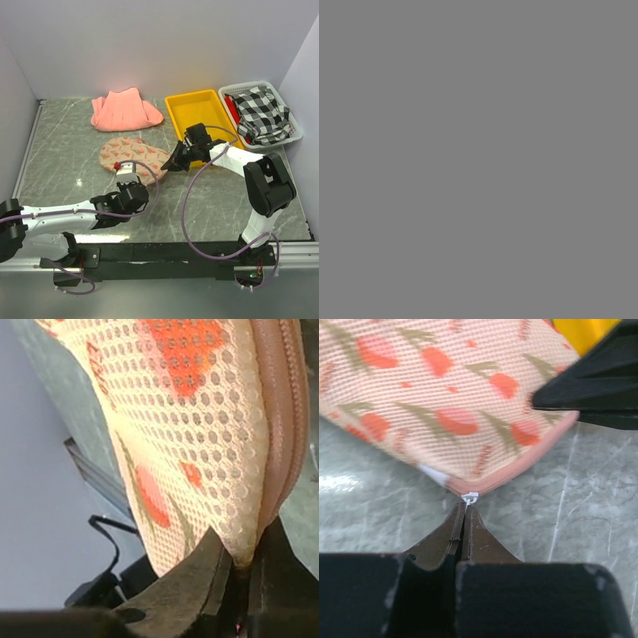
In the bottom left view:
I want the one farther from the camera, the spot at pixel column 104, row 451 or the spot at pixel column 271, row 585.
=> spot at pixel column 104, row 451
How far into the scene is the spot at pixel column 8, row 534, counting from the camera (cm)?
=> 79.2
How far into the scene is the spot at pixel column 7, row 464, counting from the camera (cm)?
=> 75.1
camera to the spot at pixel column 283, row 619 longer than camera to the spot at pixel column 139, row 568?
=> No.
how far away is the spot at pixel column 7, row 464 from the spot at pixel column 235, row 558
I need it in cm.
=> 68.2
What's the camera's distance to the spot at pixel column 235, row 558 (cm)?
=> 10.6
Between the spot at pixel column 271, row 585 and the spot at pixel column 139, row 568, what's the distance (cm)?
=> 48.5
